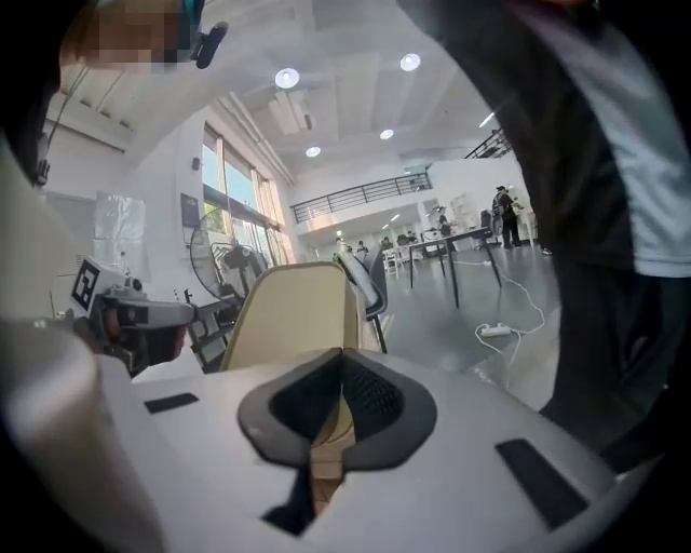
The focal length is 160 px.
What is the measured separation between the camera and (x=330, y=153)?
5.121 m

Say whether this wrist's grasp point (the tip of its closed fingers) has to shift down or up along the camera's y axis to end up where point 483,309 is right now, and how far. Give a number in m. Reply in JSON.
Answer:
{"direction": "down", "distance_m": 0.298}

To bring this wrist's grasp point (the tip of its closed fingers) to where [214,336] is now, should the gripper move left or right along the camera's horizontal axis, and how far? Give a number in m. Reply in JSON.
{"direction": "left", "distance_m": 1.300}

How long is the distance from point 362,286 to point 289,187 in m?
5.975

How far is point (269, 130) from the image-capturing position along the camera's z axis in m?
3.363

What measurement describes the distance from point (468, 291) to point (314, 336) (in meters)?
2.176

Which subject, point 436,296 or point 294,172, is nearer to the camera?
point 436,296

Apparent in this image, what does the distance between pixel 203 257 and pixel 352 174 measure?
5.509 meters

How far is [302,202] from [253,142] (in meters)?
2.625

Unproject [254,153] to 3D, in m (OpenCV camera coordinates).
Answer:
(-2.493, -3.168, 3.521)

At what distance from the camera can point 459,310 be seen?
1.359 m

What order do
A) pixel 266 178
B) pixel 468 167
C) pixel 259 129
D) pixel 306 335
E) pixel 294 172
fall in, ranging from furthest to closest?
pixel 294 172, pixel 266 178, pixel 468 167, pixel 259 129, pixel 306 335

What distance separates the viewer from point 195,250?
5.043ft

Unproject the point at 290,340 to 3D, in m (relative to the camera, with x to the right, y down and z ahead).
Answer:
(-0.048, 0.061, 0.131)

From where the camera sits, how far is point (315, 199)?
18.275 ft

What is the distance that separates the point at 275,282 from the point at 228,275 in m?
2.341

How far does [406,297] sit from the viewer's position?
2.257m

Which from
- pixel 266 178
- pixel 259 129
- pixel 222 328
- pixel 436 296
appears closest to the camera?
pixel 222 328

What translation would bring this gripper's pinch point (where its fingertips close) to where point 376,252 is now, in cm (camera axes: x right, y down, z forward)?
(19.0, -16.4, 86.7)

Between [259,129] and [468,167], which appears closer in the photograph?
[259,129]

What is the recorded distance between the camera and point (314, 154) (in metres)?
4.962

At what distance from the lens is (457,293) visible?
4.708ft

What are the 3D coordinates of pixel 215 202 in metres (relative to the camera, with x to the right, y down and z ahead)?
(-2.346, -1.221, 2.338)

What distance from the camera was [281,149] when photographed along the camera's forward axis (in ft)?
13.925

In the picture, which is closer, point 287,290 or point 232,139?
point 287,290

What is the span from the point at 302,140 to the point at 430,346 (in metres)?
5.930

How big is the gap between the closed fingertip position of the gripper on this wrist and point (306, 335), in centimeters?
3.7
